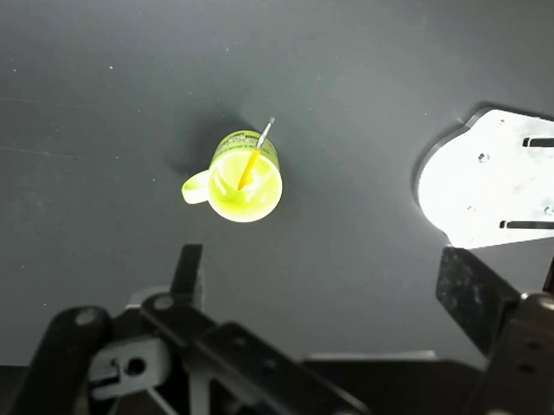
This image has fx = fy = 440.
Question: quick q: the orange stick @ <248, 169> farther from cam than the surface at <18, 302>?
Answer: no

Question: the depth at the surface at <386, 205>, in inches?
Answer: 24.1

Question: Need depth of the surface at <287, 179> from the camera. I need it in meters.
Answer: 0.591

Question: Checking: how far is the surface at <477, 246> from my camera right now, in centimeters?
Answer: 62.2

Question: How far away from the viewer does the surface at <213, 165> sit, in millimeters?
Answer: 477

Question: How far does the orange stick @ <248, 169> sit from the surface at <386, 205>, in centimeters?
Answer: 21.8

